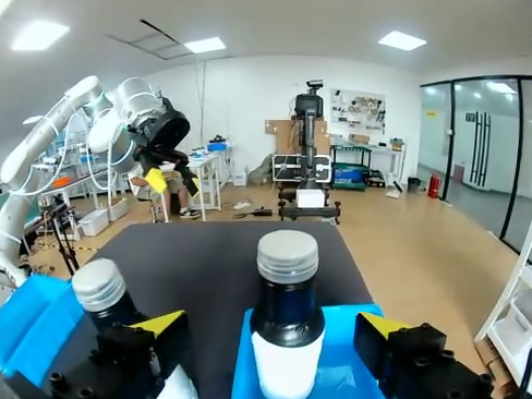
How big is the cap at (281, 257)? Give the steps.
Real size ≈ 3.8 cm
Opposite edges: (257, 257), (317, 257)
Size in the image = 317 - 257 = 60 px
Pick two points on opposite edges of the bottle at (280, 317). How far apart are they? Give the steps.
Real size ≈ 5.5 cm
Opposite edges: (251, 320), (322, 315)
Size in the image = √((322 - 251)² + (320 - 315)²) = 71 px
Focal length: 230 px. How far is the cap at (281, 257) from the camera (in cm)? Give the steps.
Depth = focal length · real size / size in the image = 230 · 3.8 / 60 = 14.6 cm
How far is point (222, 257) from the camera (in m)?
0.51
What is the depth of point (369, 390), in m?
0.22
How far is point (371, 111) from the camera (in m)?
3.72
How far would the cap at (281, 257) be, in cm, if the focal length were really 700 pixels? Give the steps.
Depth = focal length · real size / size in the image = 700 · 3.8 / 60 = 44.3 cm
